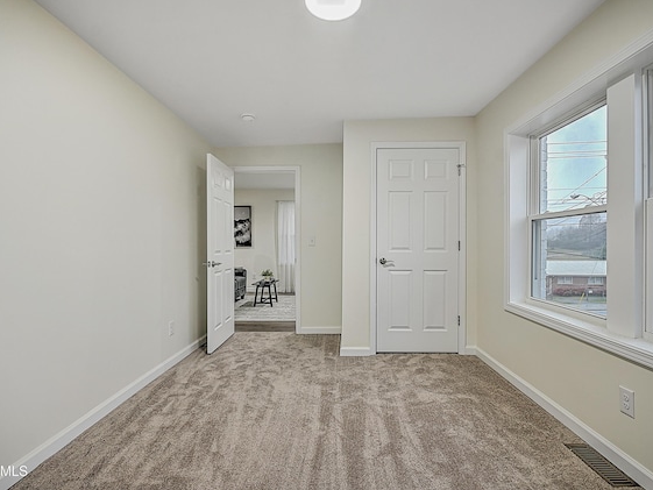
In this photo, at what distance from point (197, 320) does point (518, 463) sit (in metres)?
3.09

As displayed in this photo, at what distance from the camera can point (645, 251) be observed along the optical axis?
1.54 m

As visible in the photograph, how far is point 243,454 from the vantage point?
1.76 metres

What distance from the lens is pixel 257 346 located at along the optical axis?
3.67 meters

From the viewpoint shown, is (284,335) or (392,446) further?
(284,335)

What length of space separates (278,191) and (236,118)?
461 cm

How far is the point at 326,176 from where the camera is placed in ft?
13.7

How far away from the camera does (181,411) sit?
87.9 inches

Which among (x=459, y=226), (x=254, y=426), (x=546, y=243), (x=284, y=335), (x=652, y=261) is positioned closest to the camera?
(x=652, y=261)

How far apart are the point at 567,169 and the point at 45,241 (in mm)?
3135

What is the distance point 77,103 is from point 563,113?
3.00 metres

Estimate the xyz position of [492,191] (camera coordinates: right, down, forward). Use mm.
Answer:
(1450, -464, 2883)

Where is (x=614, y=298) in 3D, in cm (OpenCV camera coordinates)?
(147, 27, 167)

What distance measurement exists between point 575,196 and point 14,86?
312 centimetres

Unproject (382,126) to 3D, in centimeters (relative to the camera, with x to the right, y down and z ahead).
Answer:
(55, -116, 329)

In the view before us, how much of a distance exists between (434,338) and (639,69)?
2503mm

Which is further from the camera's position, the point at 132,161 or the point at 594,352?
the point at 132,161

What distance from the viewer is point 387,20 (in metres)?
1.82

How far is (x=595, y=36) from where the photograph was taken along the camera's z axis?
5.65 ft

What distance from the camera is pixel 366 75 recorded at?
7.92ft

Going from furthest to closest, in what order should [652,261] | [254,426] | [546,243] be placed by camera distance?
[546,243] → [254,426] → [652,261]

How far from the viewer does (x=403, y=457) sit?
5.57ft

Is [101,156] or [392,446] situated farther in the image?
[101,156]
